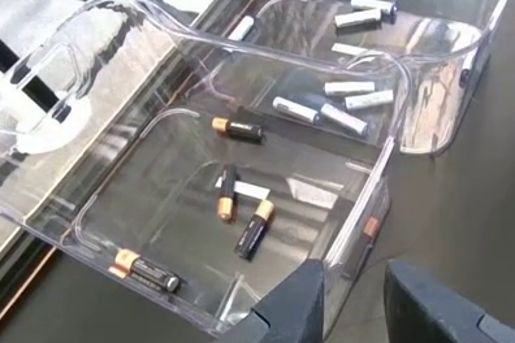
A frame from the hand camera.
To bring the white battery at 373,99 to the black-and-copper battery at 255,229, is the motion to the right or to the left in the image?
Left.

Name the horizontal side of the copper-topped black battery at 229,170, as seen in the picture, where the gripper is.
Right.

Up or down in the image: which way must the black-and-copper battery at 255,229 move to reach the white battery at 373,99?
Up.

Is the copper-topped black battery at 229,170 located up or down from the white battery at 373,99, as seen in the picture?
Down.

